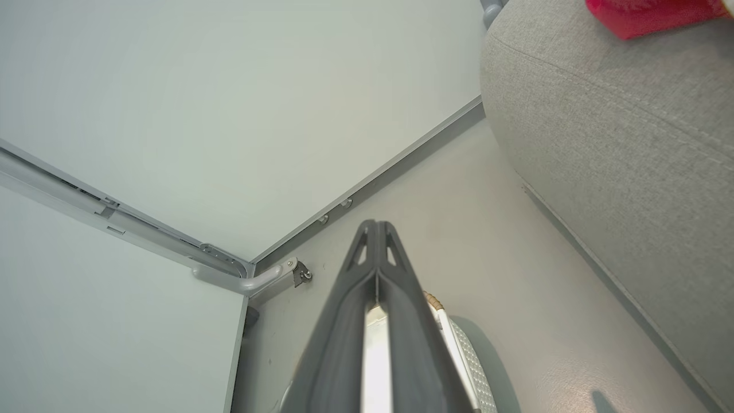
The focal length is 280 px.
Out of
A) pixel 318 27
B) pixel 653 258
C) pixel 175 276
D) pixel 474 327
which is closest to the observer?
pixel 653 258

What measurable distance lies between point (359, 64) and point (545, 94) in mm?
426

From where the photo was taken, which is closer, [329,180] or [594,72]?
[594,72]

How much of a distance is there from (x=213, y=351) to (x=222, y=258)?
0.967ft

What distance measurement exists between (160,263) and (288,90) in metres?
0.527

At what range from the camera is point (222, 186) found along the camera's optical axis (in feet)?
2.408

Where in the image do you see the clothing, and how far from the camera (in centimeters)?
(641,14), 16.1 centimeters

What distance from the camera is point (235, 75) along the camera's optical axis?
564 mm

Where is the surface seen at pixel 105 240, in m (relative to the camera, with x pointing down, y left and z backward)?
(0.080, 0.587, -0.613)

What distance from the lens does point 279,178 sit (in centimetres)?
74.3

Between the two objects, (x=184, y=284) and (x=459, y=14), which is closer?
(x=459, y=14)

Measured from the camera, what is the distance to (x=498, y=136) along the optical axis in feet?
1.331

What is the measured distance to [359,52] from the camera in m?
0.571

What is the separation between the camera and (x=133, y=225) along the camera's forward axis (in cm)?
71.8

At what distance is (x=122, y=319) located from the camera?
564 millimetres

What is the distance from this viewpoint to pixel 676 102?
0.155 m

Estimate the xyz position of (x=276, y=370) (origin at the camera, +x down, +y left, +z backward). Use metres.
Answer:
(0.424, 0.229, -0.711)

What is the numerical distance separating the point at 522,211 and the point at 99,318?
0.849 m
